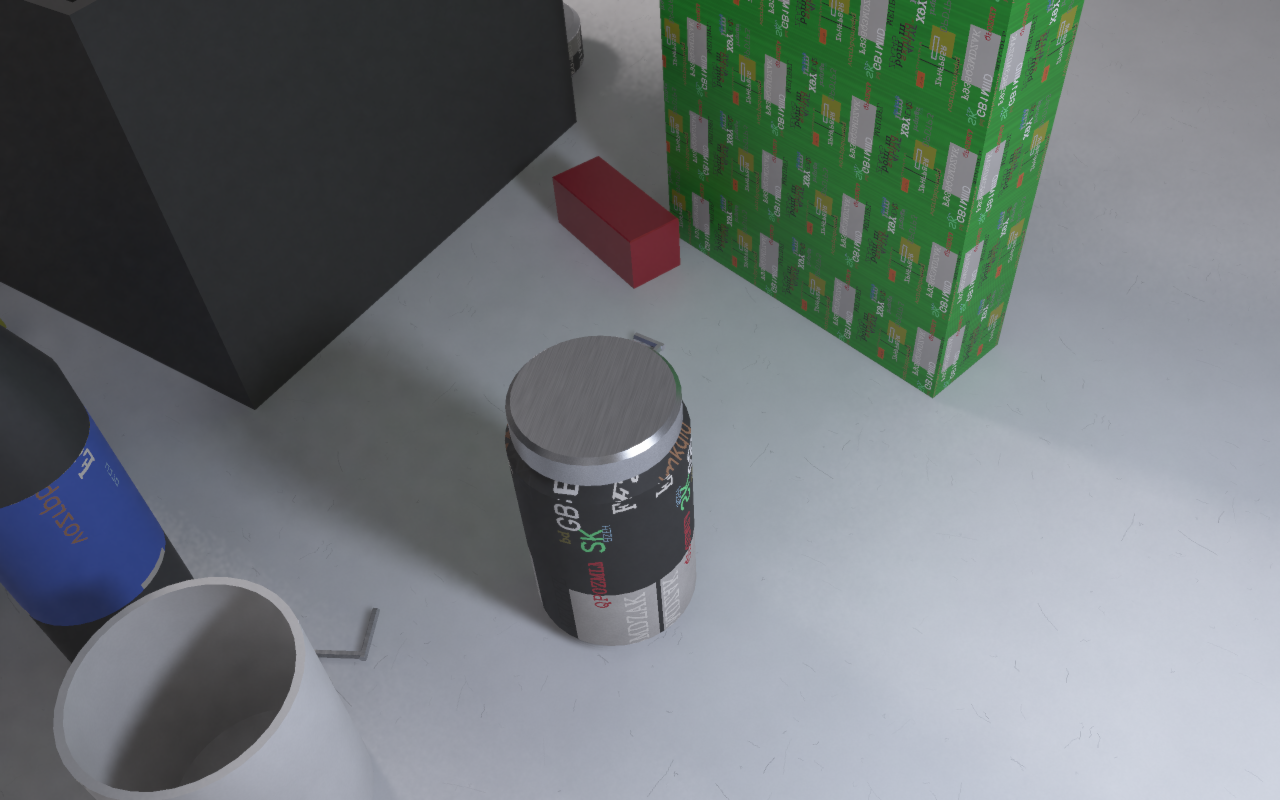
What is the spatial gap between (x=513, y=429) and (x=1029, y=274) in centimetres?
35.0

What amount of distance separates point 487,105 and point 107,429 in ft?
0.910

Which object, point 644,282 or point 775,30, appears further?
point 644,282

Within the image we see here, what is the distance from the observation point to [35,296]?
2.096ft

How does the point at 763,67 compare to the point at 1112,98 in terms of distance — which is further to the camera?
the point at 1112,98

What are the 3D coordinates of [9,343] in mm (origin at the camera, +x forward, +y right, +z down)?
(375, -217, -19)

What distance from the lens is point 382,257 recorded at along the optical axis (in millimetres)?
614

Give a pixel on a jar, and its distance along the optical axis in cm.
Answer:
(604, 487), 38.5 cm

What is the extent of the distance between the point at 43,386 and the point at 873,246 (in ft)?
1.164

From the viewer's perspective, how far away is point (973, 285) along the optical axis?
1.661 feet

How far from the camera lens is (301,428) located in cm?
55.9

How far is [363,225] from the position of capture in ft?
1.939

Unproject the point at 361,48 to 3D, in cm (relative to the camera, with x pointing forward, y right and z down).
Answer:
(54.3, -13.8, -17.5)

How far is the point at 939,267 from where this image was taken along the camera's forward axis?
19.44 inches

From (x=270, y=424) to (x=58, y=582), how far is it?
159mm

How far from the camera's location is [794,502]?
0.509 metres

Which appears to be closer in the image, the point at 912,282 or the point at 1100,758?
the point at 1100,758

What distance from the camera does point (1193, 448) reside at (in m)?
0.517
